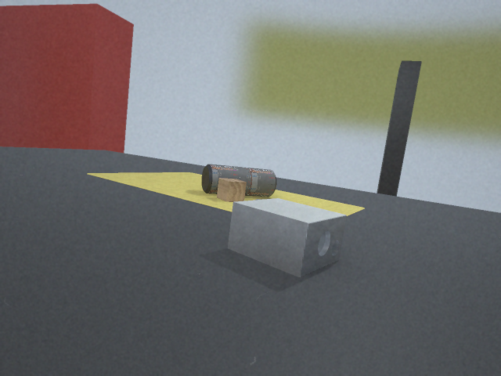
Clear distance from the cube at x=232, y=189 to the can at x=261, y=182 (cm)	0.6 cm
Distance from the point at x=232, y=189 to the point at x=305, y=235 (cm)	29.7 cm
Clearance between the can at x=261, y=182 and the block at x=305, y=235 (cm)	23.4 cm
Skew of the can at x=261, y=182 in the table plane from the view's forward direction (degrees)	65 degrees
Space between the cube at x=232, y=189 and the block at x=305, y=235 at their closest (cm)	18.9 cm
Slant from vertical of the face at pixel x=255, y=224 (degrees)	0 degrees
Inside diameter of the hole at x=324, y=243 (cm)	2.2 cm
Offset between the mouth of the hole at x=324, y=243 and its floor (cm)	0.5 cm
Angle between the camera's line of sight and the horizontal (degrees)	8 degrees
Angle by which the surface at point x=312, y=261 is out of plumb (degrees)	0 degrees
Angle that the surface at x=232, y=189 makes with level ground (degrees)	90 degrees
